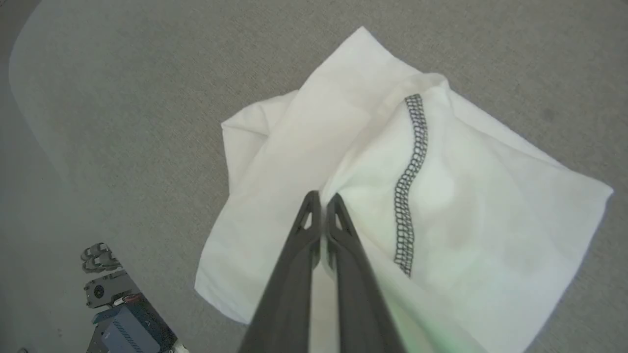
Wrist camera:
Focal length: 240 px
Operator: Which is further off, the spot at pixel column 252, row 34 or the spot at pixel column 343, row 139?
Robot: spot at pixel column 252, row 34
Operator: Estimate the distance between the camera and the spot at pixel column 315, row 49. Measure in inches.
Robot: 8
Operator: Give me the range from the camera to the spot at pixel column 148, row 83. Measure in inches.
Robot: 9
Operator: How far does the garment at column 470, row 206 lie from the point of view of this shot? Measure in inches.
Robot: 6
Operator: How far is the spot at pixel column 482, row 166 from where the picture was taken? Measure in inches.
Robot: 6
